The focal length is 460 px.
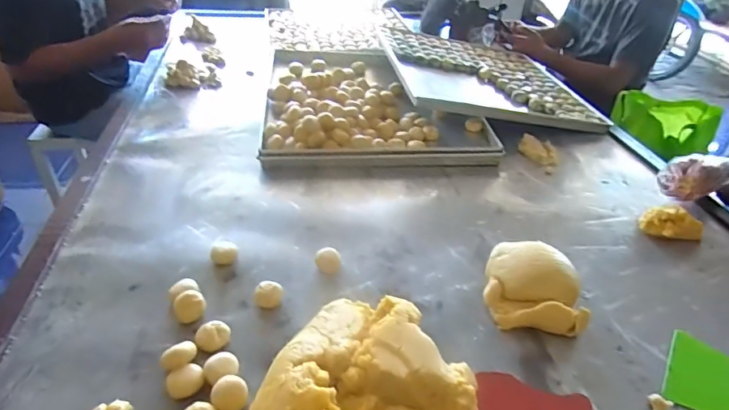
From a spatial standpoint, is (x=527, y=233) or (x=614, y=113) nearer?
(x=527, y=233)

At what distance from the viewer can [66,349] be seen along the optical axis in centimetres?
56.4

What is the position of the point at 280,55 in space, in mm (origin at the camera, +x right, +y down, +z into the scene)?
(-221, -393, 1222)

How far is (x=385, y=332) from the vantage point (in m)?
0.51

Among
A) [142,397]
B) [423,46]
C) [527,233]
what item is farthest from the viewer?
[423,46]

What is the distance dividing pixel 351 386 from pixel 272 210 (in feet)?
1.34

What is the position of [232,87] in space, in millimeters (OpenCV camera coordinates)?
(-344, -306, 1216)

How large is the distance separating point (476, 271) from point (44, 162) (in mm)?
1277

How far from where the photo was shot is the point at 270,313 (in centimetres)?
63.4

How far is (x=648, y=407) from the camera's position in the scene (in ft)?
1.75

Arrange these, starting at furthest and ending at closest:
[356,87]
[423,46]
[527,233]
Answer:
[423,46] > [356,87] > [527,233]

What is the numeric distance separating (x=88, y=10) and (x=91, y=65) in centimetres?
13.8

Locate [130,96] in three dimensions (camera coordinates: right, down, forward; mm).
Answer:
(-543, -251, 1080)

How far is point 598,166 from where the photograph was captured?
0.97 meters

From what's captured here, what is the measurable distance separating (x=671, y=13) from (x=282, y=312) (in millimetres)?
1407

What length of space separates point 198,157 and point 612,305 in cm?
78.8

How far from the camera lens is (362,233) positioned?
77.3 centimetres

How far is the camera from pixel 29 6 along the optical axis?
1126 mm

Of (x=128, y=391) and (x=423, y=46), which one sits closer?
(x=128, y=391)

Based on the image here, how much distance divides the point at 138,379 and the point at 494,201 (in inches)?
24.74

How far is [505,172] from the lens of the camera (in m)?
0.94

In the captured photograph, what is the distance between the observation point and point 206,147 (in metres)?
0.98

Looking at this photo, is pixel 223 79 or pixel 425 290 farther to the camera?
pixel 223 79
